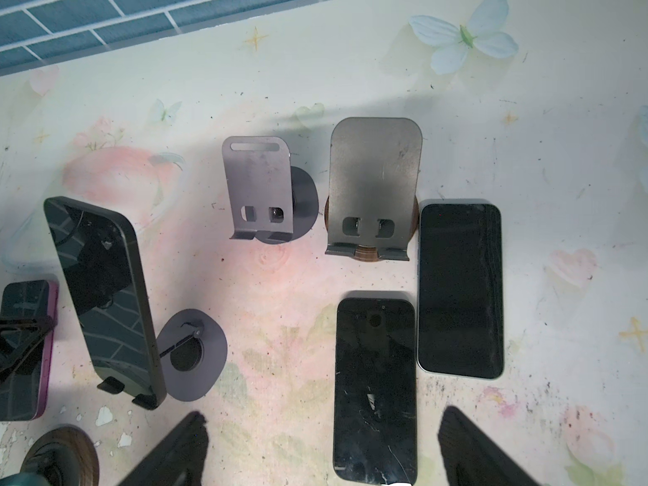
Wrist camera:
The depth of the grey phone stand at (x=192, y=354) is 29.1 cm.
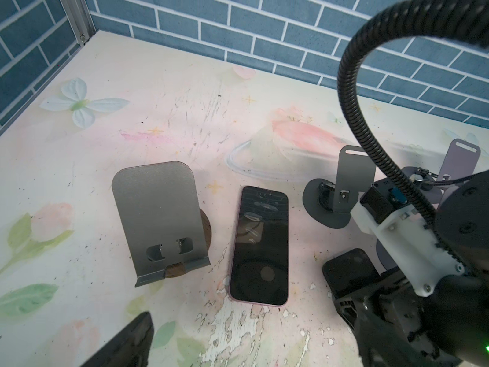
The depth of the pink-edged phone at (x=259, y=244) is 27.1 cm.
